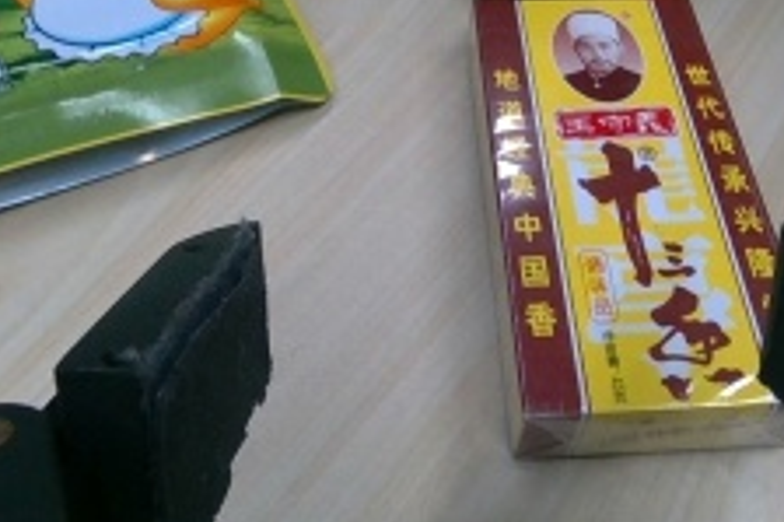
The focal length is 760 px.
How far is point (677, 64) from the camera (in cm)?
18.8
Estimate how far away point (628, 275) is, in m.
0.15
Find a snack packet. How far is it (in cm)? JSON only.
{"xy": [5, 5], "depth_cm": 19.2}
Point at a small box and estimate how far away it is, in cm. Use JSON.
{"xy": [635, 253], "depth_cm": 15.6}
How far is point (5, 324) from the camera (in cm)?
16.7
